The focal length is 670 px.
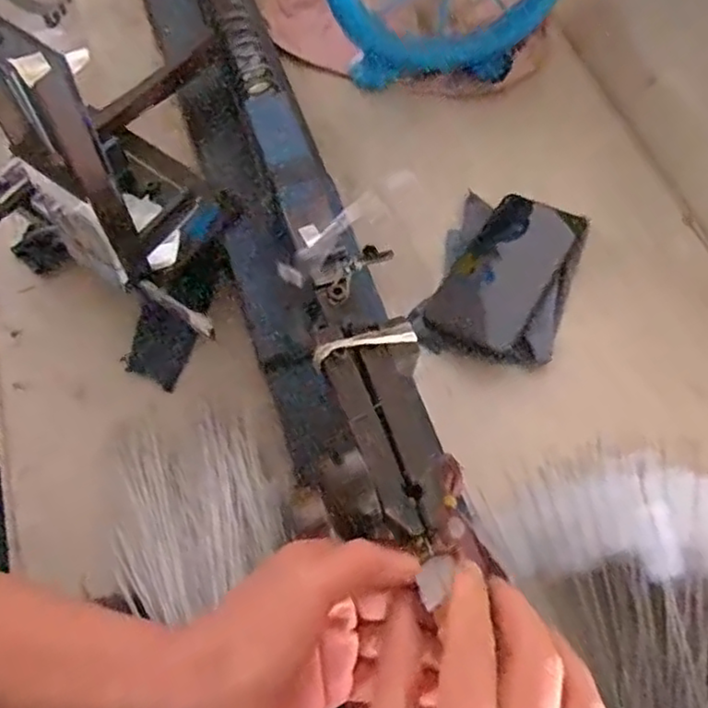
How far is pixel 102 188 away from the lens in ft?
1.232

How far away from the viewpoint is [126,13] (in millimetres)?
691

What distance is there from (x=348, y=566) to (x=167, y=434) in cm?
25.3

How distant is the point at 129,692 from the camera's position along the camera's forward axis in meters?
0.285

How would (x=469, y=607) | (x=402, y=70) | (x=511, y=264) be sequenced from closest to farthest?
(x=469, y=607) < (x=511, y=264) < (x=402, y=70)

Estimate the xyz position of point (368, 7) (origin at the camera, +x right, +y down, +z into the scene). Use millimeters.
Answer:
(13, -325, 603)

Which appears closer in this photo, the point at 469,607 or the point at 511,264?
the point at 469,607

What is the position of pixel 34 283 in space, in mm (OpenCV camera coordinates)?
(-266, -61, 554)

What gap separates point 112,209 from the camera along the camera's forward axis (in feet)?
1.291

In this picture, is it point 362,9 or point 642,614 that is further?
point 362,9

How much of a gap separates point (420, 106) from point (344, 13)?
0.116 metres

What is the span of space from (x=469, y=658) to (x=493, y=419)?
0.922 feet

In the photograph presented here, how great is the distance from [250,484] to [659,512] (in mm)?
262

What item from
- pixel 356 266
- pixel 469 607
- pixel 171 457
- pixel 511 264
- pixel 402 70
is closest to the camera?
pixel 469 607

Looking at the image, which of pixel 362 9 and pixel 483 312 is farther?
pixel 362 9

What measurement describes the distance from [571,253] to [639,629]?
28.6 cm

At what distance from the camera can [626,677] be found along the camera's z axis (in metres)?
0.432

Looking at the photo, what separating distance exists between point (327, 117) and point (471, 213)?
0.170m

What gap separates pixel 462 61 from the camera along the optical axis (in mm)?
650

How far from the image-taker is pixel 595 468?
1.456 feet

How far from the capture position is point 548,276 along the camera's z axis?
0.549m

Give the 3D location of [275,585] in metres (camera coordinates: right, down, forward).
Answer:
(-0.034, 0.098, 0.297)

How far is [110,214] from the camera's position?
15.57 inches
